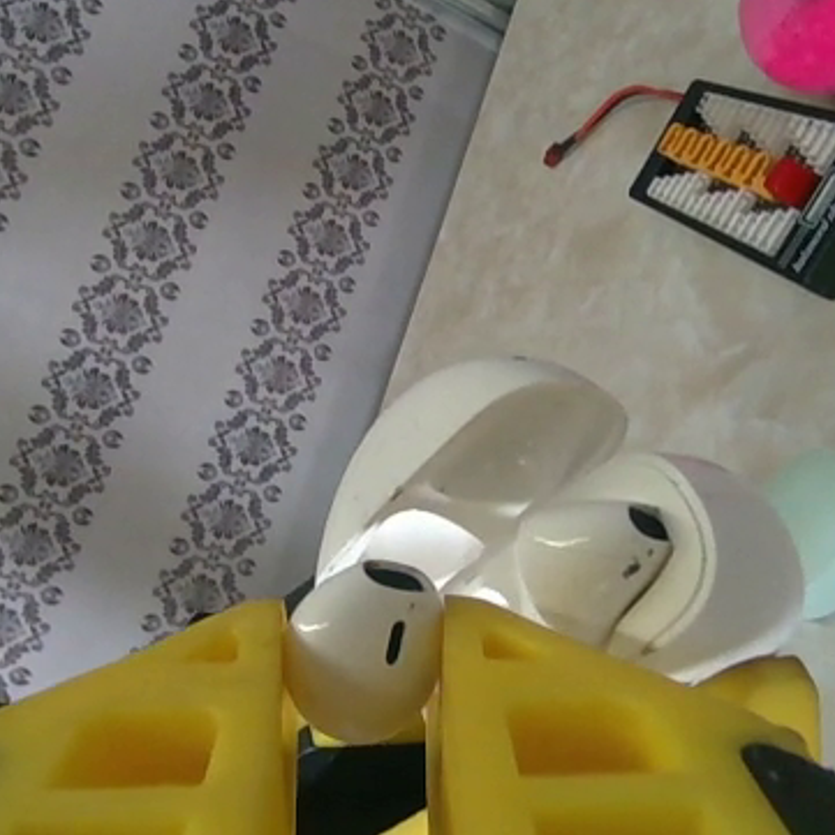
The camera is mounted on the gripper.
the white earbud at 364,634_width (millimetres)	14
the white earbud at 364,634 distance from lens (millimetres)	80
